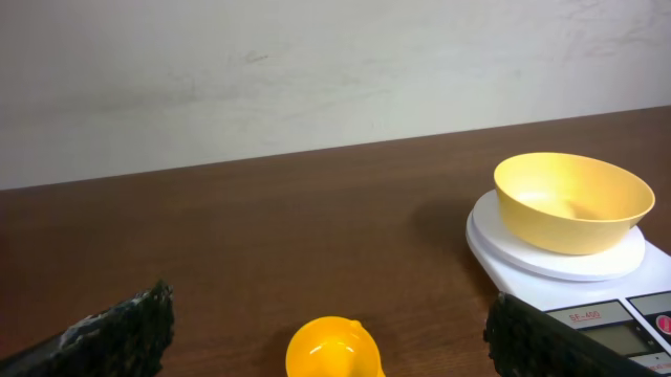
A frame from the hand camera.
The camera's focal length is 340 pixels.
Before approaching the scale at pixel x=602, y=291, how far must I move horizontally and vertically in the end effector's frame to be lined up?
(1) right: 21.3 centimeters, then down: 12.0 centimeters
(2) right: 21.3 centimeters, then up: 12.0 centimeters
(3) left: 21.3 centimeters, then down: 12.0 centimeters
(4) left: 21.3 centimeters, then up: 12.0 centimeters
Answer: (1) right: 21.3 centimeters, then down: 12.0 centimeters
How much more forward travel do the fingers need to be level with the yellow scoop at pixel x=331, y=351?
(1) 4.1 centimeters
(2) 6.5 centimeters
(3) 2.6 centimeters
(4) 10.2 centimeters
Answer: (4) 10.2 centimeters
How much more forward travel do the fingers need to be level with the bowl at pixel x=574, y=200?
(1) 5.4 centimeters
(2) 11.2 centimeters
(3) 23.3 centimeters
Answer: (3) 23.3 centimeters
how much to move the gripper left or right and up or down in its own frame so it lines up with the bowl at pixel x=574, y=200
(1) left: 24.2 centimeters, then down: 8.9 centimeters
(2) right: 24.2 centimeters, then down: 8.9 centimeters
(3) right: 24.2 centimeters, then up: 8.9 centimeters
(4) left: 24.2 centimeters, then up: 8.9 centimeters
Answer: (2) right: 24.2 centimeters, then down: 8.9 centimeters
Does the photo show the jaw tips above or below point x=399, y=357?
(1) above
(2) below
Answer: (1) above
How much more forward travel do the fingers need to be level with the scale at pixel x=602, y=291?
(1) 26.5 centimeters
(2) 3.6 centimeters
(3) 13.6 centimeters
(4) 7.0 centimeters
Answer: (3) 13.6 centimeters
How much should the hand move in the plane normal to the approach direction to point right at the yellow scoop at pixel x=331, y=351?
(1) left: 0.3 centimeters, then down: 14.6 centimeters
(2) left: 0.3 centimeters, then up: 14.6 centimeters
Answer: (1) left: 0.3 centimeters, then down: 14.6 centimeters
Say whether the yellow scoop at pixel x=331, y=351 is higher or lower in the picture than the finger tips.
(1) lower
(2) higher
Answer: (1) lower
